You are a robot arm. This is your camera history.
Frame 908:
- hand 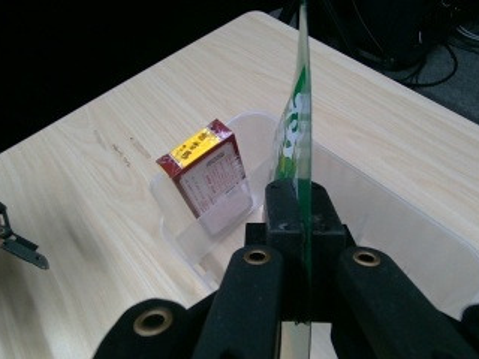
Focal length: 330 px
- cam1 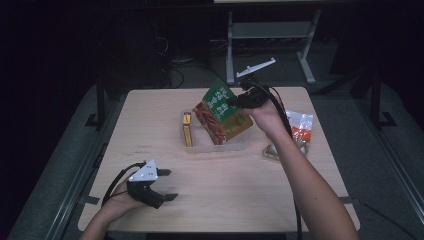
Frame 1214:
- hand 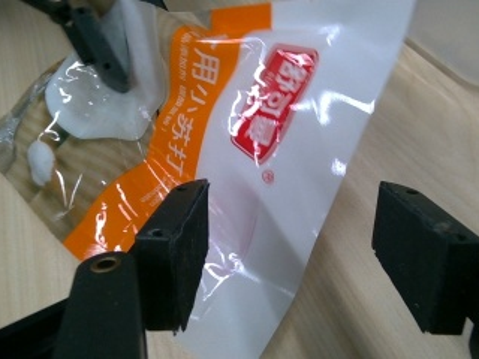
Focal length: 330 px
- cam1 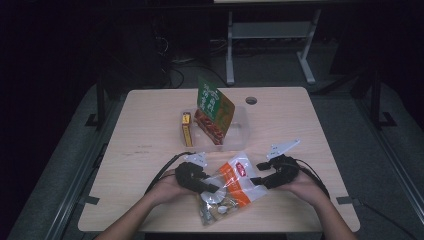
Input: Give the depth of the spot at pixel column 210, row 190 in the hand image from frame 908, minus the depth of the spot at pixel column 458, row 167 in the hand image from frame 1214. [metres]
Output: 0.139 m
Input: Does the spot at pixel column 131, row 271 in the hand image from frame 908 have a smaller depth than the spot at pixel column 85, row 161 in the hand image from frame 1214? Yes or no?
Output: No
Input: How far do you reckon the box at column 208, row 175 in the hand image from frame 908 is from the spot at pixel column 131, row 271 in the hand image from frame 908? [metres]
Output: About 0.149 m
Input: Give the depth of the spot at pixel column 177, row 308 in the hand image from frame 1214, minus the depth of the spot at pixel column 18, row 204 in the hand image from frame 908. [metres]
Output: -0.347 m
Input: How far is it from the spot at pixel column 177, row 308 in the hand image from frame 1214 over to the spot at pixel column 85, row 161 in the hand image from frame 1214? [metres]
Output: About 0.121 m
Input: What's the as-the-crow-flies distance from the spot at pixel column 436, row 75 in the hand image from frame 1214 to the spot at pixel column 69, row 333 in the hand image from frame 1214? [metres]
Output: About 0.190 m
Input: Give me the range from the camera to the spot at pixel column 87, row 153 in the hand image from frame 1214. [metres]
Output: About 0.169 m
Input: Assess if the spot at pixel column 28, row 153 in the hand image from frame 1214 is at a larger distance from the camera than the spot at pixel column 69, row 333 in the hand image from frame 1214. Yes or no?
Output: Yes
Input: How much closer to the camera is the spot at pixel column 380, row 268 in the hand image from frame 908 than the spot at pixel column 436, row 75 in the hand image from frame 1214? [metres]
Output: 0.100 m
